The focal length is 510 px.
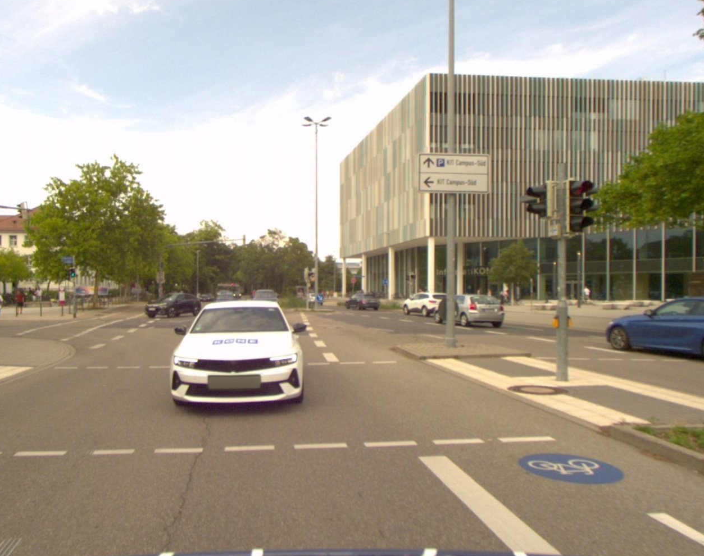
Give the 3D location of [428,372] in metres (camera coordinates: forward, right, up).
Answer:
(10.37, 1.36, -1.86)

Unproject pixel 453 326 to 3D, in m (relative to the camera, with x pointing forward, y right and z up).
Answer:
(24.10, 4.19, -2.21)

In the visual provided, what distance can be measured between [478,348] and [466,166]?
4.47 meters

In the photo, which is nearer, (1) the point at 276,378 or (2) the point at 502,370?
(1) the point at 276,378

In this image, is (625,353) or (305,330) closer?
(625,353)

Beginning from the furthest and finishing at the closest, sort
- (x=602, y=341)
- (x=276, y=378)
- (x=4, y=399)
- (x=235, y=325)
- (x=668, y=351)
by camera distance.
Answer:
(x=602, y=341) > (x=668, y=351) > (x=235, y=325) > (x=4, y=399) > (x=276, y=378)

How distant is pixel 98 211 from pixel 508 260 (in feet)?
118

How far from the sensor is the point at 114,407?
7085 mm

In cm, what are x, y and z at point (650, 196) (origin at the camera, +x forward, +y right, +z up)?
(2052, 1015, 281)

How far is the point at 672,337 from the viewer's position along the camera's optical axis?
507 inches

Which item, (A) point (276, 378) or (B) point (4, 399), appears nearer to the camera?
(A) point (276, 378)

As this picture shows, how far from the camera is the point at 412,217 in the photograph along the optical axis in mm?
70504

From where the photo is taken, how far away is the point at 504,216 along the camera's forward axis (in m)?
68.0

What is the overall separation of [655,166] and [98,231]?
3221 centimetres

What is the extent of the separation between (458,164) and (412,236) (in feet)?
188

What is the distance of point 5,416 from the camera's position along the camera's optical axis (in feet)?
20.7

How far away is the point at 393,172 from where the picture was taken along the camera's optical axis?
7764 cm

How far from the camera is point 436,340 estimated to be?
16.8m

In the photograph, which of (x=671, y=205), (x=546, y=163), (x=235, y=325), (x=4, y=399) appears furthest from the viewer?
(x=546, y=163)

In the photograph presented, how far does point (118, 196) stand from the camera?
125ft

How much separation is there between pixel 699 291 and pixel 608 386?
2028 cm

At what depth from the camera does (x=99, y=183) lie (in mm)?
37711

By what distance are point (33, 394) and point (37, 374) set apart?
2.23 meters
